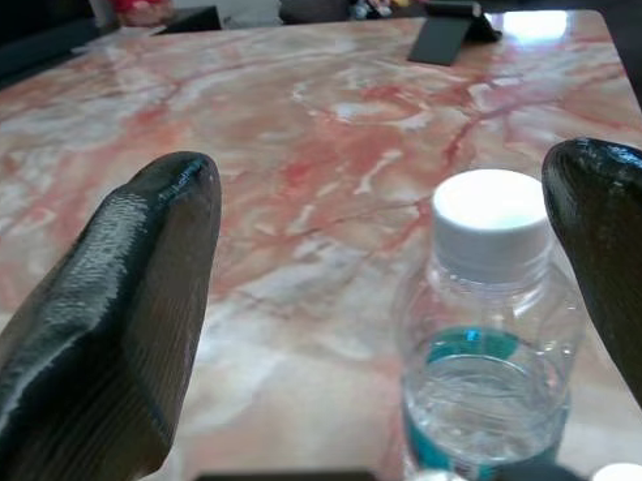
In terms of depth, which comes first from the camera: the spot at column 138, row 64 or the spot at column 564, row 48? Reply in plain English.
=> The closer one is the spot at column 564, row 48.
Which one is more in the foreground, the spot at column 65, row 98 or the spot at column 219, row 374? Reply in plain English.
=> The nearer one is the spot at column 219, row 374.
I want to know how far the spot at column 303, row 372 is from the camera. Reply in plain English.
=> Somewhere near 26.3cm.
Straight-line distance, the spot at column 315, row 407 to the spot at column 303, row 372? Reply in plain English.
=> ~2.1cm
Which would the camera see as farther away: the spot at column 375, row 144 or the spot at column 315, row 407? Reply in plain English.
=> The spot at column 375, row 144 is the farther one.
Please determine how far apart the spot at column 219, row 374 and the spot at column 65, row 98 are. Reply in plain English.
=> It comes to 62.4cm.
